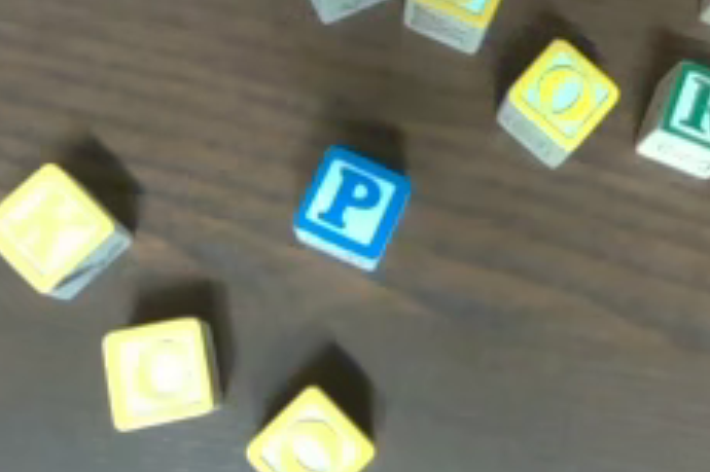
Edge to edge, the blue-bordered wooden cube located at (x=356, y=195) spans 2.9 centimeters.
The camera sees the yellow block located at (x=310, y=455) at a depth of 31.1 centimeters.
